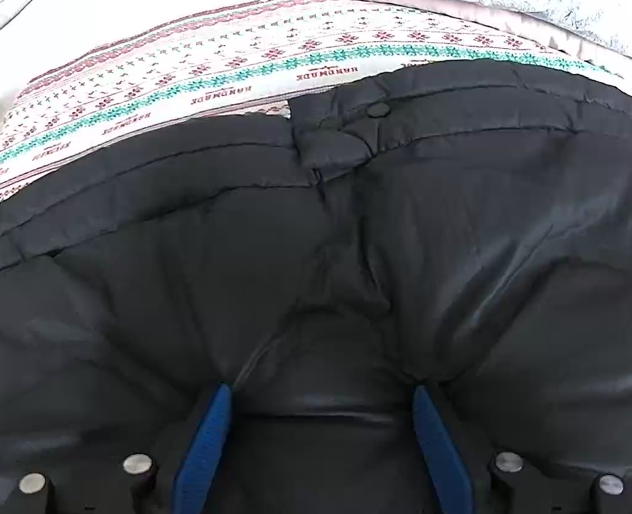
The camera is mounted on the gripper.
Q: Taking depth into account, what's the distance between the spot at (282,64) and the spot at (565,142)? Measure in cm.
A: 20.1 cm.
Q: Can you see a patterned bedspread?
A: Yes.
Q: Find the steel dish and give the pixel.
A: No steel dish visible.
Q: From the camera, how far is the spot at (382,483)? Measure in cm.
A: 9.4 cm.
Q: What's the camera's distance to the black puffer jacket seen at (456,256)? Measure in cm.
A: 11.6 cm.
